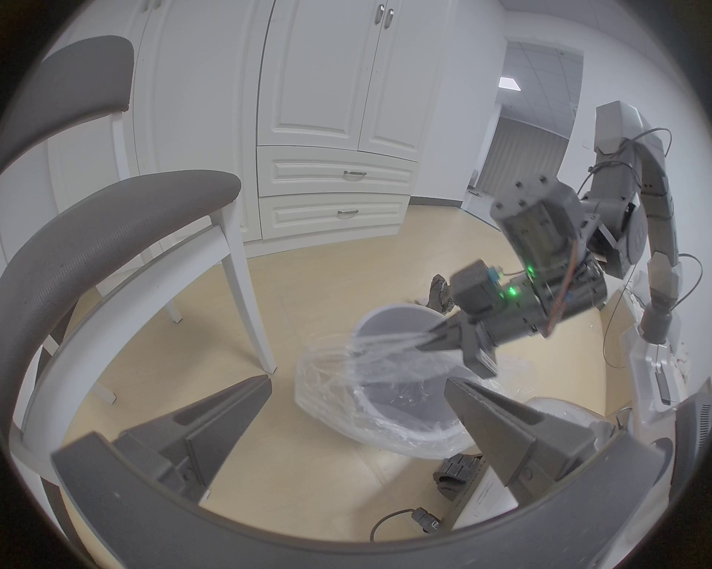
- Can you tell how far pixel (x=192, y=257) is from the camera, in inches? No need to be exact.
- 6 inches
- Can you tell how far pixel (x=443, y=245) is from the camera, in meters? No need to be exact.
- 1.18 meters
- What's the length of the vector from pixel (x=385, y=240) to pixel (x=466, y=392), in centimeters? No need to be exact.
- 107 centimeters
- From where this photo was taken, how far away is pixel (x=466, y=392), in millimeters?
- 71 millimeters
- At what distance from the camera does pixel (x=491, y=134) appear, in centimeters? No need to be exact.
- 390 centimeters
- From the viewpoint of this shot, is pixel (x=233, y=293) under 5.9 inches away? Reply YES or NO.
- NO
